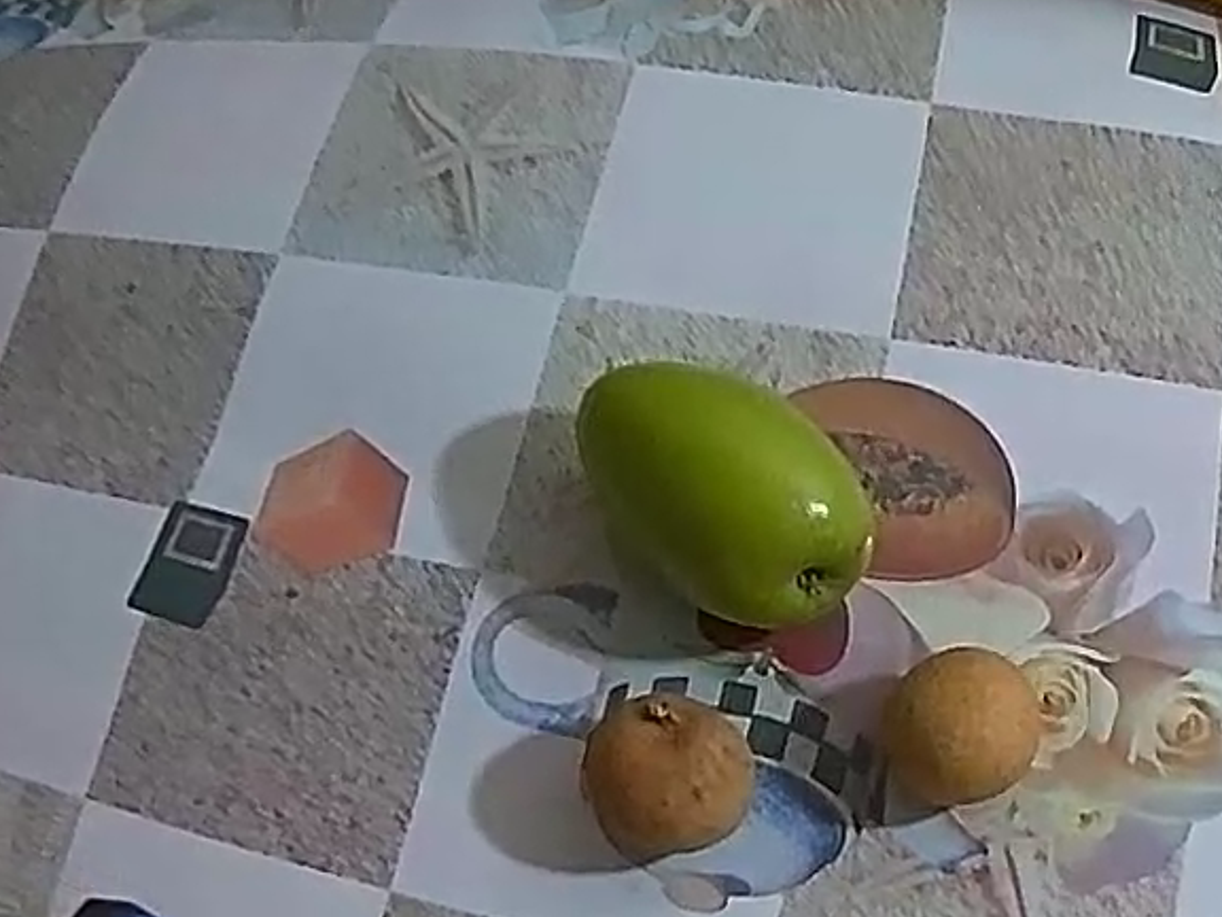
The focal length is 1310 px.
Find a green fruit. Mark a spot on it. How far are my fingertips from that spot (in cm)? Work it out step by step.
Where the fingertips would meet: pixel (707, 868), depth: about 13.1 cm
Green fruit: pixel (728, 495), depth: about 20.7 cm
Forward = object depth - fingertip depth = 20.7 - 13.1 = 7.6 cm
Right of the fingertips: about 0.3 cm
Down from the fingertips: about -4.0 cm
Distance = sqrt(forward^2 + right^2 + down^2) = sqrt(7.6^2 + 0.3^2 + (-4.0)^2) = 8.6 cm
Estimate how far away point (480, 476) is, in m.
0.248
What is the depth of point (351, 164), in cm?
27.9
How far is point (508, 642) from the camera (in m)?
0.234
